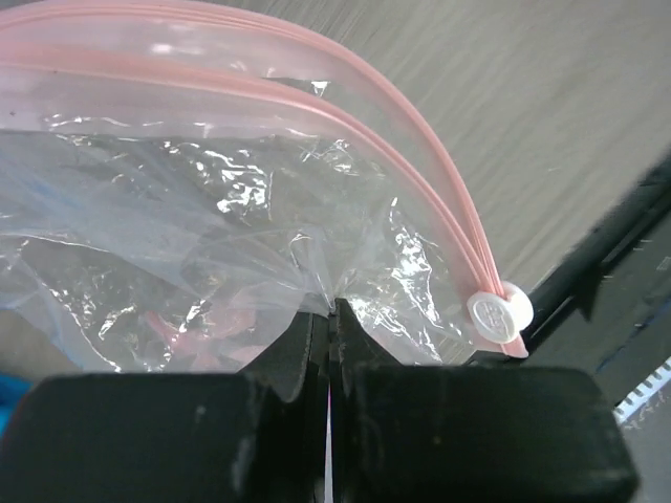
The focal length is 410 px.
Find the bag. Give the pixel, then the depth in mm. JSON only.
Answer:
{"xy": [189, 210], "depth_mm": 233}

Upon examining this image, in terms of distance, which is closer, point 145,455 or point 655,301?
point 145,455

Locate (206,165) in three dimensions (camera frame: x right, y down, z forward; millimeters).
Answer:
(-74, -50, 233)

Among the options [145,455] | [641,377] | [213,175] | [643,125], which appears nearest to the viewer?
[145,455]

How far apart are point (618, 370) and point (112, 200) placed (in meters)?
0.408

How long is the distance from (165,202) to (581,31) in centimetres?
27.5

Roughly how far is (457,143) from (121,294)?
0.781ft

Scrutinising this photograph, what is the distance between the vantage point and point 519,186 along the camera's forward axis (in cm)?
28.4

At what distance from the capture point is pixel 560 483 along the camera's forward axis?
0.095ft

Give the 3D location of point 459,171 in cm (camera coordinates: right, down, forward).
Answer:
(8.3, -5.5, 27.6)

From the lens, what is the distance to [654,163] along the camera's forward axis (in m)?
0.291

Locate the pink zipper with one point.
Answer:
(333, 112)

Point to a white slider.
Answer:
(499, 314)

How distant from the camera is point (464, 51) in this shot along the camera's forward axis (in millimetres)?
251

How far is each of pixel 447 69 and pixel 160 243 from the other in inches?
7.92

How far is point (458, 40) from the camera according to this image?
0.248 meters

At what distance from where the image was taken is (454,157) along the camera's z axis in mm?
273

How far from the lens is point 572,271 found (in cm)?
32.4

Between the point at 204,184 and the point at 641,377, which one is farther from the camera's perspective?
the point at 641,377

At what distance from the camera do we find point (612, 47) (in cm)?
26.0
